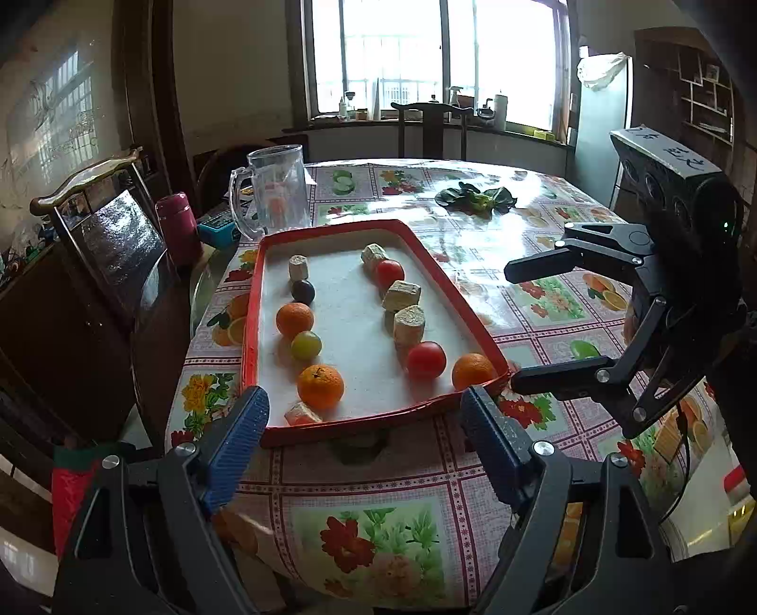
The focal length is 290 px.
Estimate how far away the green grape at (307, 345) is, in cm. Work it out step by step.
Actual size ≈ 2.8 cm
Endpoints: (291, 353), (320, 339)
Apparent size = √((320 − 291)² + (353 − 339)²) = 32 px
Distance from the camera = focal length × actual size / apparent size = 290 × 2.8 / 32 = 25.4 cm
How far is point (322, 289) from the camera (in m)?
0.34
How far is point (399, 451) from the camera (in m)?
0.19
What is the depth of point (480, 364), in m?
0.21
